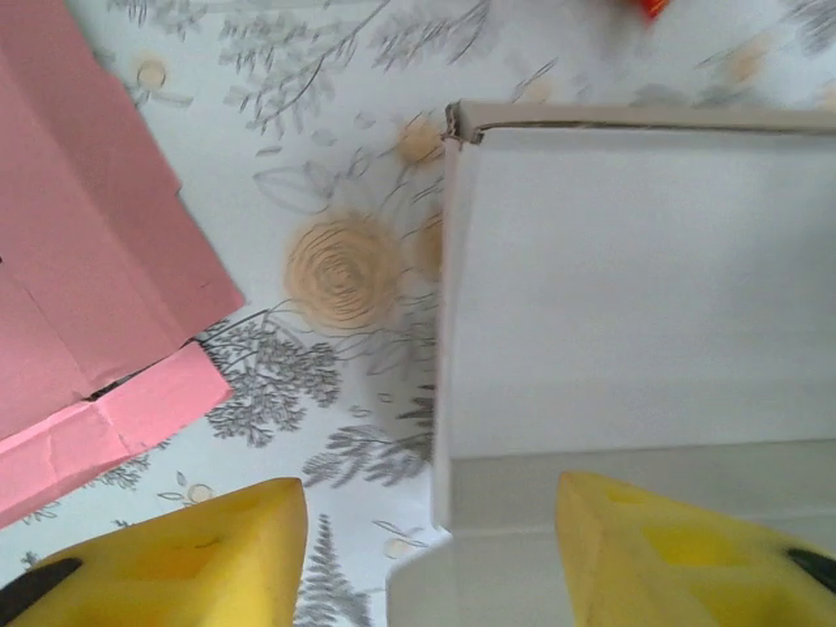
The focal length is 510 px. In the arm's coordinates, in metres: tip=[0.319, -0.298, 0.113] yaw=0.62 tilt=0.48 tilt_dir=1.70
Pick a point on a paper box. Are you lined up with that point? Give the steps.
Paper box: at (79, 260)
Spot straight below the gripper: (369, 401)
Error right in the image ≈ -0.086 m
Error up in the image ≈ 0.050 m
Image right, in the arm's axes = (cos(yaw), sin(yaw)) = (cos(0.62), sin(0.62)) = (0.814, 0.581)
Image up, in the arm's axes = (-sin(yaw), cos(yaw)) = (-0.581, 0.814)
Move = error right × image right + error up × image up = -0.086 × (0.814, 0.581) + 0.050 × (-0.581, 0.814) = (-0.099, -0.009) m
Goal = tip + move = (0.319, -0.298) + (-0.099, -0.009) = (0.220, -0.307) m
Length of the move = √((-0.099)² + (-0.009)²) = 0.099 m
Lined up (within 0.02 m)? 0.099 ≥ 0.02, so no
